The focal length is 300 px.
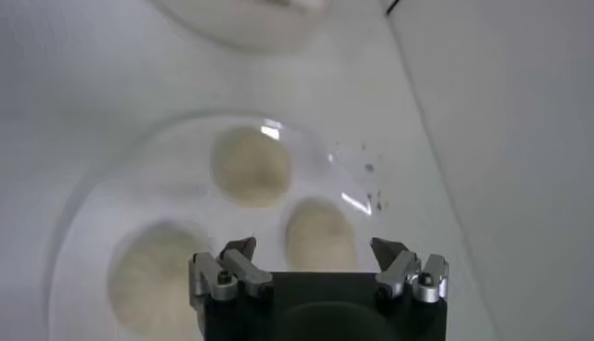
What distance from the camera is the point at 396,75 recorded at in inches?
18.13

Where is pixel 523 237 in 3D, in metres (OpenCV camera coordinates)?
(0.286, 0.084, 0.385)

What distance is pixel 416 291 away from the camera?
0.486ft

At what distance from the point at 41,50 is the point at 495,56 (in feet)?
1.71

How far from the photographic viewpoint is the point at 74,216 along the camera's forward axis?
24.9 cm

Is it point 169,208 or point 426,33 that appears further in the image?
point 426,33

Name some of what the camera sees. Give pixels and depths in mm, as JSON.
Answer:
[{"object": "baozi", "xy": [320, 234], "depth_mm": 346}]

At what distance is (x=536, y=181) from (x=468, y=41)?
22.0 cm

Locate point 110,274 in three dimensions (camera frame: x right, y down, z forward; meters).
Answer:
(-0.160, 0.087, 0.255)

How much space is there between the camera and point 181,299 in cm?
27.2

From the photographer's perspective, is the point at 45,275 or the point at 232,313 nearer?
the point at 232,313

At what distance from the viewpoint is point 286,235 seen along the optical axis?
328mm

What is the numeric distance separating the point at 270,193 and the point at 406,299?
8.15 inches

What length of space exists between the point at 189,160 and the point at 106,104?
3.70 inches

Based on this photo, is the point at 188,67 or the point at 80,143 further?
the point at 188,67

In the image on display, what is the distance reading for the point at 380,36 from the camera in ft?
1.54

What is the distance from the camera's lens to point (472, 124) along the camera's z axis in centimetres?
43.9

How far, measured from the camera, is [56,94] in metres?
0.27
